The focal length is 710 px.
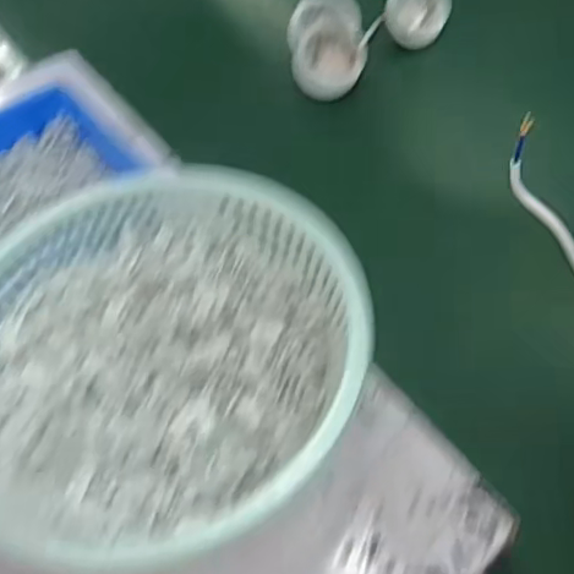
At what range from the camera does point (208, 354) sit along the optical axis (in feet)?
1.564

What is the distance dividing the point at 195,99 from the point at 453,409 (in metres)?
0.693

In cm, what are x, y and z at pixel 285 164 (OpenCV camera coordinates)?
(-0.1, -22.3, 127.1)

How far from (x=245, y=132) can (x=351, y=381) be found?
949mm

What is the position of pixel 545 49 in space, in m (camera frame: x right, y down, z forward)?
(0.420, -0.386, 1.092)

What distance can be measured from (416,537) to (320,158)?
902mm

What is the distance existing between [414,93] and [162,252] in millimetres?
836

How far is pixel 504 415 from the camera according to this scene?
114.0 centimetres

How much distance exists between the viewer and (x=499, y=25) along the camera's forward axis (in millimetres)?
1137

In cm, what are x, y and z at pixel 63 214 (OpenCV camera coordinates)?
(-14.9, -5.0, 48.6)

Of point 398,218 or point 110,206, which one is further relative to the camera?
point 398,218

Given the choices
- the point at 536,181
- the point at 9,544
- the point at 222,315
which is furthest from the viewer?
the point at 536,181

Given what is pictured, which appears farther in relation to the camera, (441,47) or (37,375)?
(441,47)

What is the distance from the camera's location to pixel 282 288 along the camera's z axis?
479mm

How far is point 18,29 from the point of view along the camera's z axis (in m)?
1.088

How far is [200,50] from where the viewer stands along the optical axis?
47.73 inches

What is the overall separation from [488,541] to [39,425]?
0.269 meters

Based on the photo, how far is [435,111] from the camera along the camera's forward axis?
1209 mm

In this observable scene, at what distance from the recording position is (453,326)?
1206mm

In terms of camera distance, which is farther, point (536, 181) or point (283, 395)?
point (536, 181)

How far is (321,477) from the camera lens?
1.515ft

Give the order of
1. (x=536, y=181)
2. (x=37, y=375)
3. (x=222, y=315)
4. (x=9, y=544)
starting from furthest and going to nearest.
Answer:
(x=536, y=181) > (x=222, y=315) > (x=37, y=375) > (x=9, y=544)
